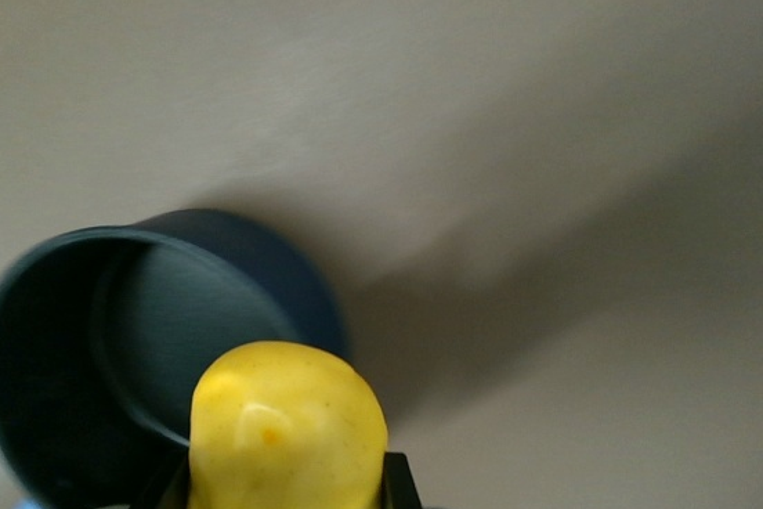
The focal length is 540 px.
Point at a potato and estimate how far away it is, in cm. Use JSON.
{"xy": [284, 476], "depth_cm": 13.3}
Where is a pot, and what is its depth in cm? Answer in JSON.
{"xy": [143, 352], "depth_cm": 31.3}
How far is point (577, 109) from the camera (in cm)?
23.1
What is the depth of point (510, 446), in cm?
28.2
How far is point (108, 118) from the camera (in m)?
0.28
